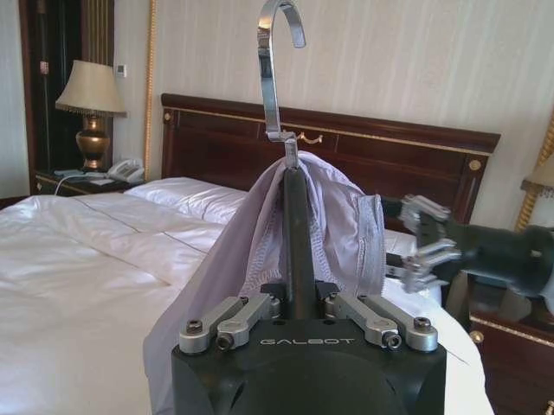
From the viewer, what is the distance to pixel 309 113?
6.081 feet

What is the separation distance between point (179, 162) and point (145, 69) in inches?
28.14

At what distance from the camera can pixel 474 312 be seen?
1.193 m

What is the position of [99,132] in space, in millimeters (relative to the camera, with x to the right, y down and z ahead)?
(-1266, -564, 2404)

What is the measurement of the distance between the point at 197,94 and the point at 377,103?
1.163 metres

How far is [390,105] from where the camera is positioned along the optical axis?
1717mm

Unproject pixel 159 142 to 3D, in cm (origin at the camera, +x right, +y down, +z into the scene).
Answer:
(-85.5, -50.4, 244.9)

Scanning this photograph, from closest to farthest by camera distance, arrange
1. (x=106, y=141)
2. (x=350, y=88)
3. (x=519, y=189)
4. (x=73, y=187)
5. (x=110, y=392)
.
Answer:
(x=110, y=392)
(x=519, y=189)
(x=350, y=88)
(x=73, y=187)
(x=106, y=141)

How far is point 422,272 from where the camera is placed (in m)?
0.317

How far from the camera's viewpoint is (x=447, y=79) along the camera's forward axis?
158.0 centimetres

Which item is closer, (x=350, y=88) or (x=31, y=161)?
(x=350, y=88)

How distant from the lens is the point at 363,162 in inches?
69.80

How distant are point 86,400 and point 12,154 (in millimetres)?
3424

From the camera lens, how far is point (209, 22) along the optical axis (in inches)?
82.53

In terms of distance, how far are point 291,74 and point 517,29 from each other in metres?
1.057

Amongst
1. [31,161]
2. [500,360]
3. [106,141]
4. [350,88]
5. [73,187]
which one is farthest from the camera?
[31,161]

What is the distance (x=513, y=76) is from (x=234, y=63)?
1.457 meters

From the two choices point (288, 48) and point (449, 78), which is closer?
point (449, 78)

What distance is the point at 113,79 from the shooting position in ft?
7.589

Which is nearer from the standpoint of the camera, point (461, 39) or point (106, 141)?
point (461, 39)

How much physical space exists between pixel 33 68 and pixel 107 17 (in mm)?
1135

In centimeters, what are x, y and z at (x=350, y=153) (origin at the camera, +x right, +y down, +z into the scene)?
(37.7, -30.9, 179.7)

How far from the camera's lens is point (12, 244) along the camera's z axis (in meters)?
1.180
